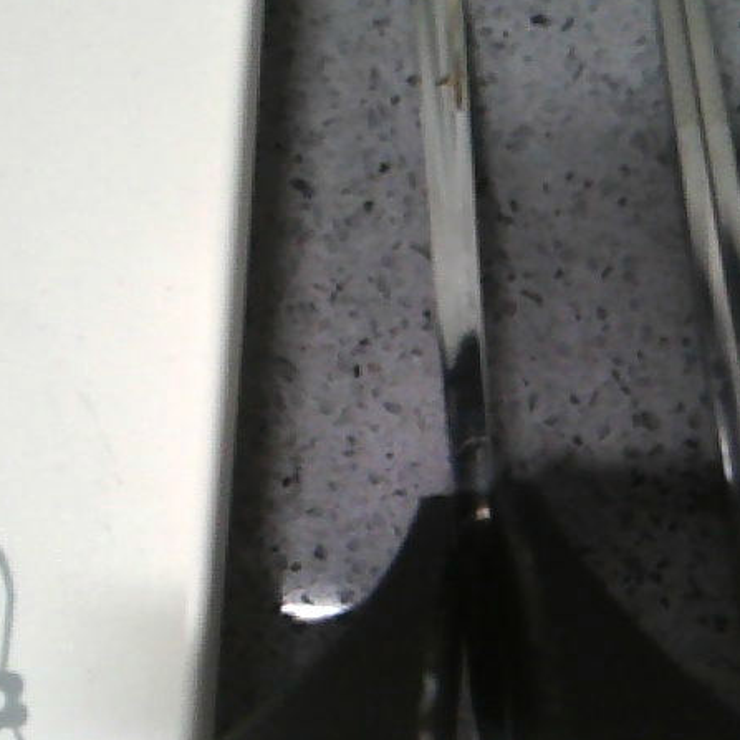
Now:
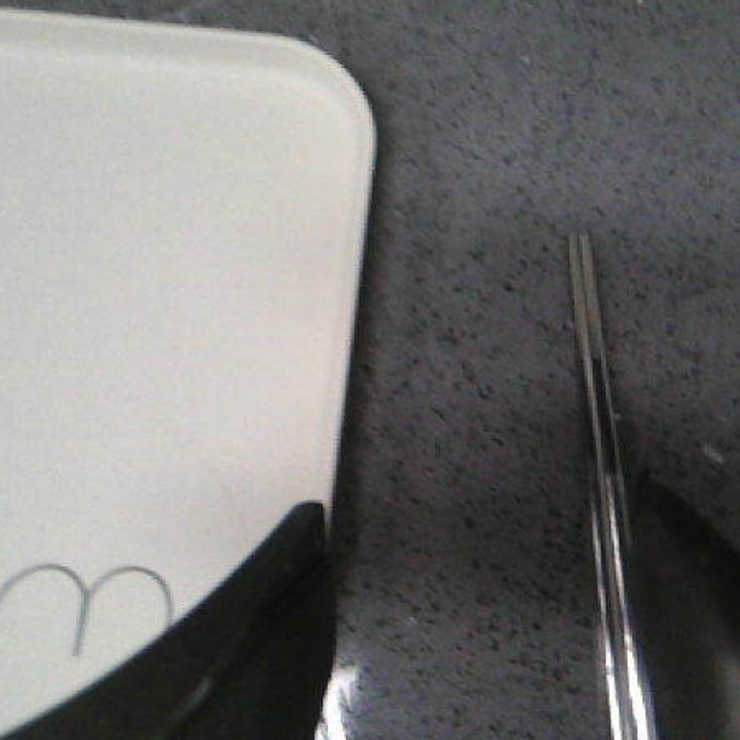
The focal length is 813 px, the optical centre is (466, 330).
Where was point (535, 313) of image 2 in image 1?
[590, 59]
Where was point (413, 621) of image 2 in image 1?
hidden
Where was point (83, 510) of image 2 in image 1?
out of view
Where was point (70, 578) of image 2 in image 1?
out of view
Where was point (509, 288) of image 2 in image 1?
[540, 20]
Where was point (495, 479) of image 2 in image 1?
[526, 360]
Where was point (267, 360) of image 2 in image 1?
[133, 181]
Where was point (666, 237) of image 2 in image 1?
out of view
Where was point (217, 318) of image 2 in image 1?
[57, 122]
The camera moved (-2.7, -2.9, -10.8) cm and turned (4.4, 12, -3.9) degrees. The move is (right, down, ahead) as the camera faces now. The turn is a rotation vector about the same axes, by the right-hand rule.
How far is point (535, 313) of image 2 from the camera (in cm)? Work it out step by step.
Match in image 1: (590, 59)
Lens distortion: small
Without the rotation = (590, 59) rotated by (-4.4, -12, 3.9) degrees = (433, 133)
Parallax in y = 133 - 313 = -180 px
Pixels from centre = 133 - 330 = -197 px
Depth = (focal length · move down - pixels from centre · move ahead) / parallax = (813 · (-2.9) - (-197) · (-10.8)) / (-180) = (-2357.7 - 2127.6) / (-180) = -4485.3 / (-180) = 24.9 cm
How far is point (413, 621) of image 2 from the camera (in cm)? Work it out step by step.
Match in image 1: hidden, so can't triangulate
Estimated depth ≈ 22.7 cm
